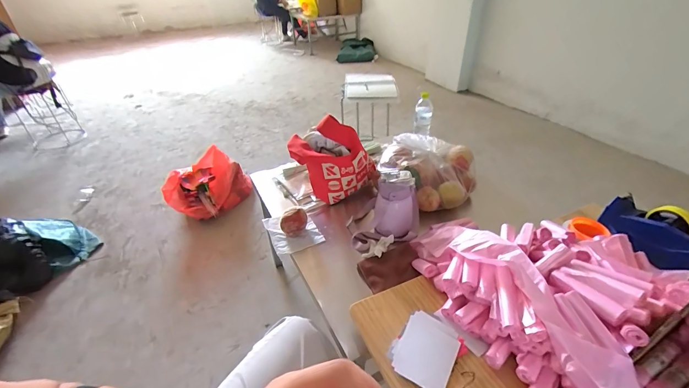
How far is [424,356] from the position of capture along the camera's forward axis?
1.911 feet

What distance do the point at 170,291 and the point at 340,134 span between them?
42.12 inches

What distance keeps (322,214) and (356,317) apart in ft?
1.365

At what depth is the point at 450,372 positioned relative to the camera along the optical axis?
55.9 cm

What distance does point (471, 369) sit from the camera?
0.566 metres

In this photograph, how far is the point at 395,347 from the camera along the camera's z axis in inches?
23.93

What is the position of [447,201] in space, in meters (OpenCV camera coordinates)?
(0.297, 0.023, 0.946)

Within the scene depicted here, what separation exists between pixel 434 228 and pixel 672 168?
186.4 centimetres

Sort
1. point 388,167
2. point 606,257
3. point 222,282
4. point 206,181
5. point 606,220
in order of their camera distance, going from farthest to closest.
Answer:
point 206,181 > point 222,282 > point 388,167 > point 606,220 > point 606,257

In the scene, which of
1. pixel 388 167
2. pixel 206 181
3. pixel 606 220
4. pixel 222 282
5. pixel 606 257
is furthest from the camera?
pixel 206 181

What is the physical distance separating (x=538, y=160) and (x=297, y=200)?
1710mm

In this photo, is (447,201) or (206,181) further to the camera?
(206,181)

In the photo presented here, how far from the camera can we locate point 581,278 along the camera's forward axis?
0.580 metres

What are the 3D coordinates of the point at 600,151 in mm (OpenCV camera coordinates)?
(1609, -265, 2056)

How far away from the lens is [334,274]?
0.817 metres

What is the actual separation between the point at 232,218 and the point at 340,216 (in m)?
0.992

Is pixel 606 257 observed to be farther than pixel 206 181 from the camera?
No

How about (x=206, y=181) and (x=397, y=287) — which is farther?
(x=206, y=181)

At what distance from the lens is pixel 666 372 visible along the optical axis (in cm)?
53.6

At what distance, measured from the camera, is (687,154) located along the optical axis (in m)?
1.777

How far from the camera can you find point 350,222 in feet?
3.154

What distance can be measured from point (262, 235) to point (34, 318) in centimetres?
94.1

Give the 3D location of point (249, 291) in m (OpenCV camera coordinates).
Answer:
(-0.415, 0.424, 1.426)
